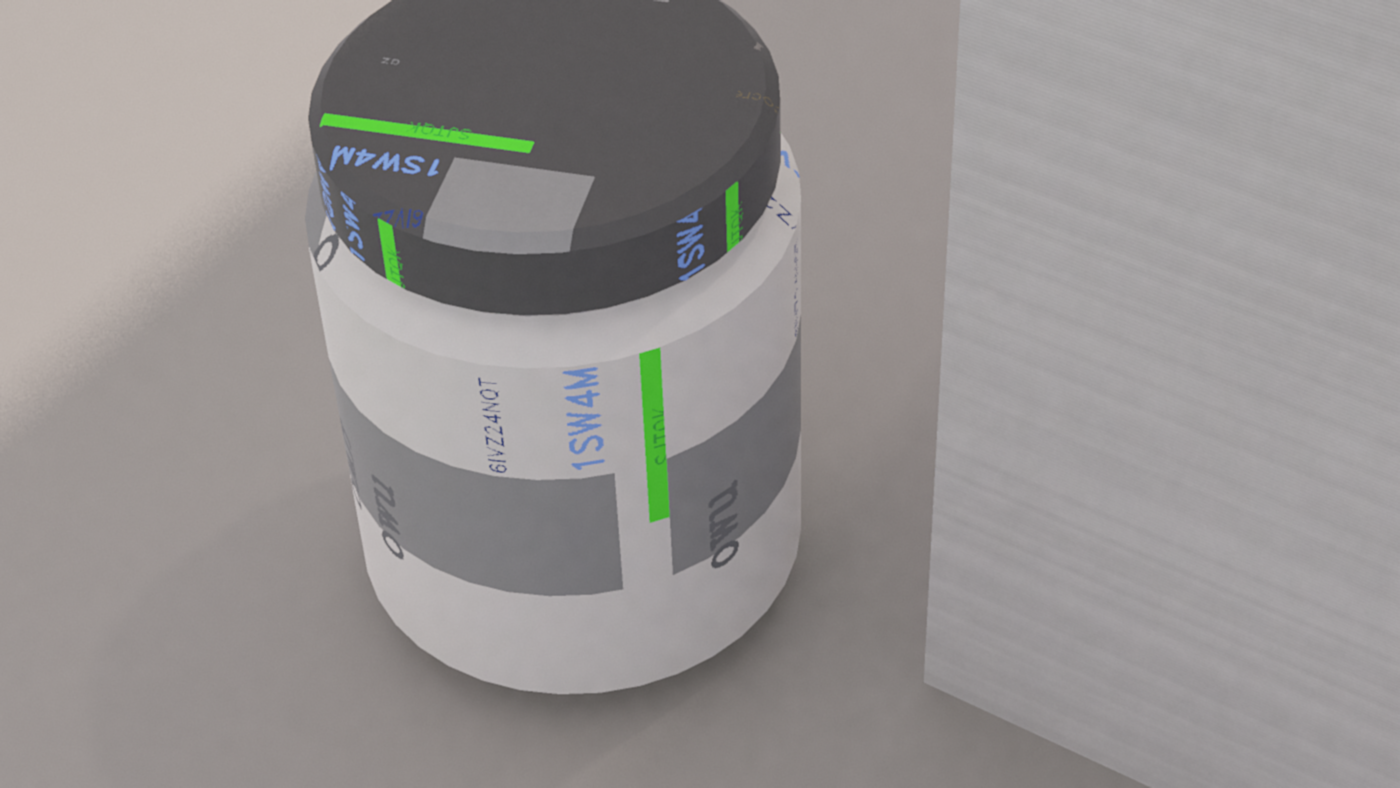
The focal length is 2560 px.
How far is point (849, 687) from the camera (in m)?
0.400
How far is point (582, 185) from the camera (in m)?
0.340
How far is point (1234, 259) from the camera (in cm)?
31.0
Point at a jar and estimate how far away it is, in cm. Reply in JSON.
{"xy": [563, 329], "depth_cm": 34.4}
